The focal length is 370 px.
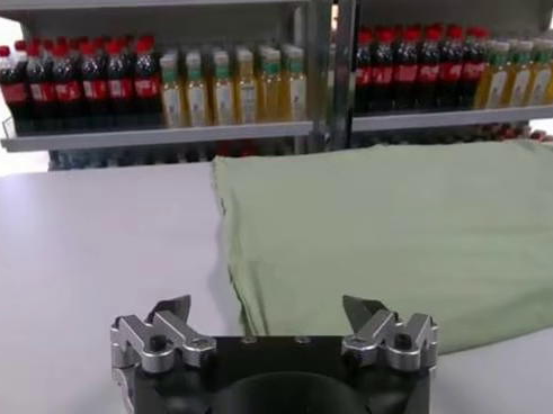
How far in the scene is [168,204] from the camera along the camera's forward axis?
44.6 centimetres

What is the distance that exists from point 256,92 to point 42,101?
59.8 centimetres

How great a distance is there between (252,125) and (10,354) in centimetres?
92.3

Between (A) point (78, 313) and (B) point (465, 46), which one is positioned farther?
(B) point (465, 46)

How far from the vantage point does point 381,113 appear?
116.9cm

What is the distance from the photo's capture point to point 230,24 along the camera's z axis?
1.29 m

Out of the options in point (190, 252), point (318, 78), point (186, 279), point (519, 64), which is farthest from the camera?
point (519, 64)

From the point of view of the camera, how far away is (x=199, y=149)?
131.4 centimetres

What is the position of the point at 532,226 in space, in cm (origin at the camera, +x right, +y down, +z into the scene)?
(26.4, 2.1, 40.6)

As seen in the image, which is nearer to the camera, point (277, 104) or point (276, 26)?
point (277, 104)

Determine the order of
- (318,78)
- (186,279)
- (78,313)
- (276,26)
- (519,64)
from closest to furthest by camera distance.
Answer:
(78,313)
(186,279)
(318,78)
(519,64)
(276,26)

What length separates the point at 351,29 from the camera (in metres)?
0.94

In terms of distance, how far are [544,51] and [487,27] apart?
14.45 inches

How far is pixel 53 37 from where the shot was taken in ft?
3.96

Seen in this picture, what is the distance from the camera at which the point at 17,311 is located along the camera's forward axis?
27.4 centimetres

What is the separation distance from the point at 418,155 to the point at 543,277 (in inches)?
12.08

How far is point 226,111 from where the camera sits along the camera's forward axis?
1.08 metres

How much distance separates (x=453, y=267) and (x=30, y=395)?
335 mm

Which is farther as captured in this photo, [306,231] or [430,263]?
[306,231]

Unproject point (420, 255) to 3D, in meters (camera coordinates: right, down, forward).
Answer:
(0.133, 0.045, 0.355)

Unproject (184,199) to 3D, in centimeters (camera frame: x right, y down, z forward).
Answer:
(-11.6, -0.9, 45.9)

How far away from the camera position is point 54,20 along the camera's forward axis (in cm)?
118.9

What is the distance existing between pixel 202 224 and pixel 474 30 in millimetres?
1150
